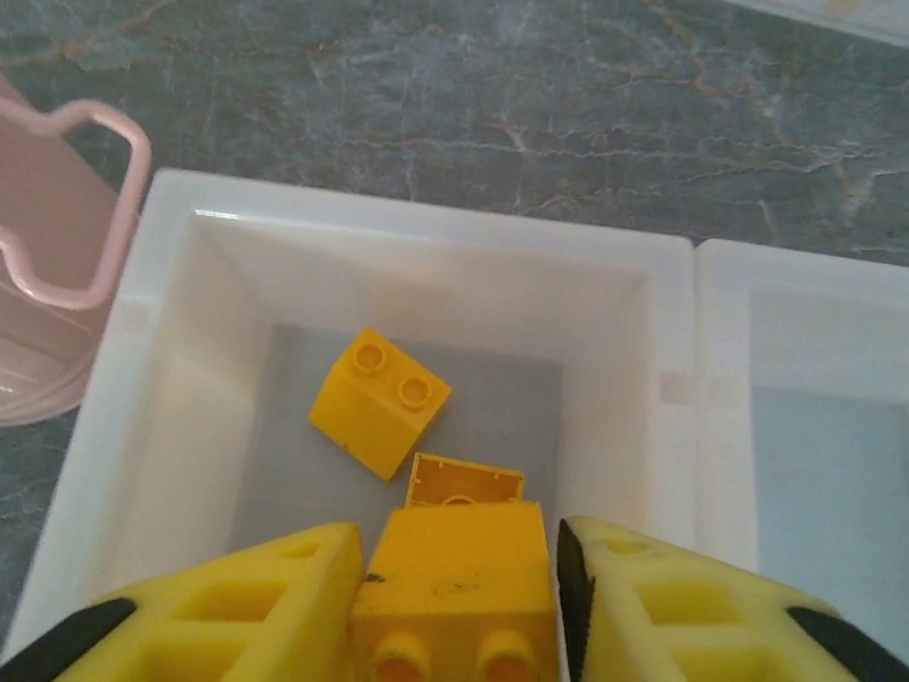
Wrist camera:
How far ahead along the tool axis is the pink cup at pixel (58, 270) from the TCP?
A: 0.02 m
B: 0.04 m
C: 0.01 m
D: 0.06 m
D: 0.06 m
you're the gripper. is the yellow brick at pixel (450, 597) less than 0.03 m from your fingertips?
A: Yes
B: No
A: Yes
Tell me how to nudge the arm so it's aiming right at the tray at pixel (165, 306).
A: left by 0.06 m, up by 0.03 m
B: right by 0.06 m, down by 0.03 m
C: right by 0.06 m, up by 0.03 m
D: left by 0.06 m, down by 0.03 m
A: left by 0.06 m, up by 0.03 m
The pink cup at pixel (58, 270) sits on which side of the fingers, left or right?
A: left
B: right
A: left
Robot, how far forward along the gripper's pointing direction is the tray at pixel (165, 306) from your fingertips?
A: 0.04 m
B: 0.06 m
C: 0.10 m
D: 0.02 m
A: 0.04 m
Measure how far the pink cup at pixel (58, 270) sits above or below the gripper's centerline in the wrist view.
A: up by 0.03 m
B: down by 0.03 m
A: up by 0.03 m
